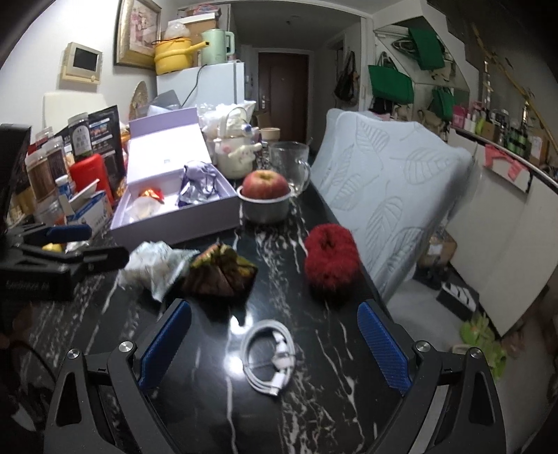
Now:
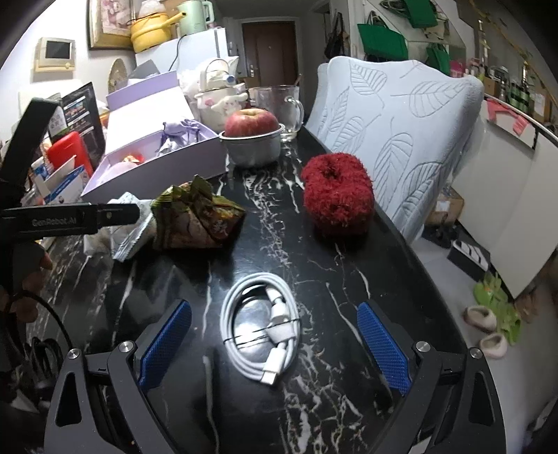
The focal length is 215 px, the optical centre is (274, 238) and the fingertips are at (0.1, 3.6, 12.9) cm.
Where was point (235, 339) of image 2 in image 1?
[250, 365]
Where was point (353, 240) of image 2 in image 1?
[338, 299]
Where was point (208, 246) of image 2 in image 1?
[229, 295]
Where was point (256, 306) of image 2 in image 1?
[265, 344]
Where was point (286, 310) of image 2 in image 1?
[287, 348]
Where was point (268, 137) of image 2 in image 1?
[279, 201]
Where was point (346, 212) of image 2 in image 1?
[335, 281]
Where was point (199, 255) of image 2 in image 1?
[221, 301]
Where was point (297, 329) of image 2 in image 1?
[293, 361]
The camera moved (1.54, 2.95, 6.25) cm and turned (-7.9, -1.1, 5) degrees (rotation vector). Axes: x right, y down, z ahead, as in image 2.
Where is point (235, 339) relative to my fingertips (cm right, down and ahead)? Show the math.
Match in image 1: (250, 365)
Lens distortion: large, but it mostly cancels out here
Corrected for the turn = (250, 365) rotated by (7.9, 1.1, -5) degrees = (265, 329)
Disparity in x = 265 - 235 = 30 px
Pixels from centre = 265 - 274 = -9 px
Depth = (focal length * move right - pixels from centre * move ahead) / disparity = (215 * 1.54 - (-9) * 6.25) / 30 = (331.1 - (-56.25)) / 30 = 387.35 / 30 = 12.9 cm
Right of the camera: about -2.6 cm
Down from the camera: about 6.6 cm
Offset = (right, down, depth) - fingertips = (-2.6, 6.6, 12.9) - (0.1, 3.6, 12.9) = (-2.7, 3.0, 0.0) cm
Is that point where the fingertips would close? no
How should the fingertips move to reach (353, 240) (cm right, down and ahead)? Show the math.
Match in image 1: (338, 299)
Lens distortion: too large to triangulate
Depth: about 18.8 cm
Right of the camera: about 7.2 cm
Down from the camera: about 0.2 cm
Offset = (right, down, depth) - fingertips = (7.2, 0.2, 18.8) - (0.1, 3.6, 12.9) = (7.1, -3.4, 5.9) cm
Is that point where the fingertips would close? no
